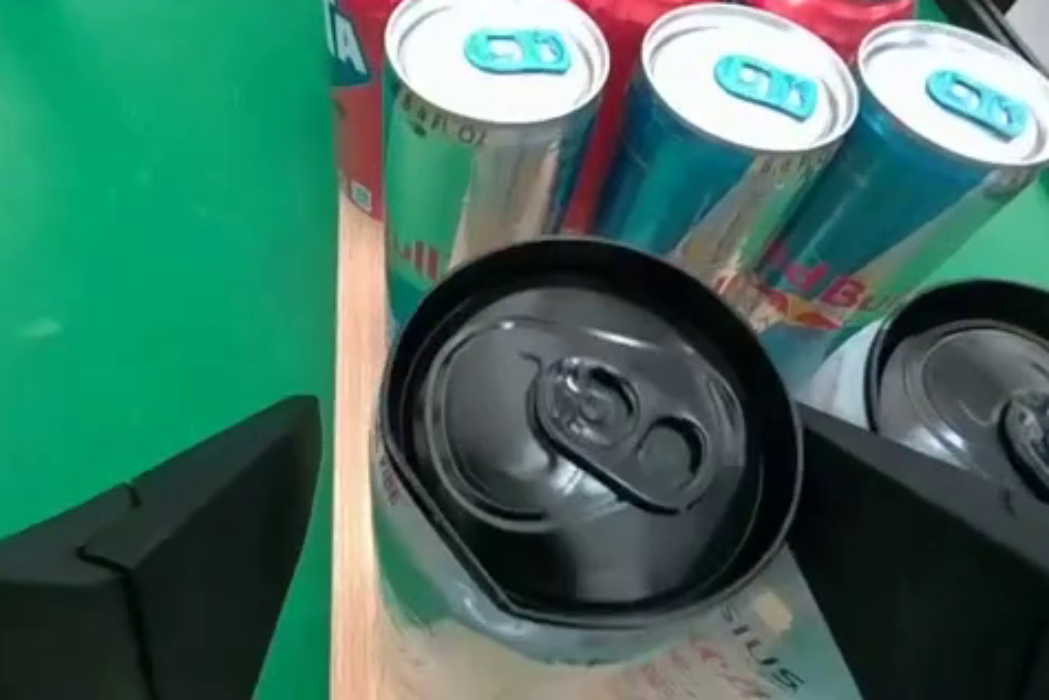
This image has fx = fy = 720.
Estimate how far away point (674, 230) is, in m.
0.180
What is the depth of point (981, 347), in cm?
10.6
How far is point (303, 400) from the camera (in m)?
0.102
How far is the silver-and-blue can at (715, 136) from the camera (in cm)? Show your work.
Physical span: about 4.5 cm
Edge pixels: (630, 98), (809, 178)
Span in the image = sqrt((809 - 630)^2 + (178 - 98)^2) = 196 px
Distance = focal length * physical span / span in the image = 720 * 4.5 / 196 = 16.5 cm
